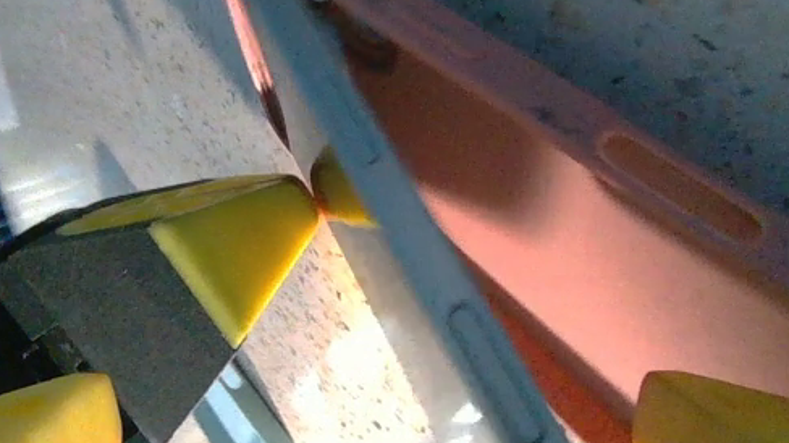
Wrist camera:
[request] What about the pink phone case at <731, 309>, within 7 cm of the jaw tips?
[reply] yes
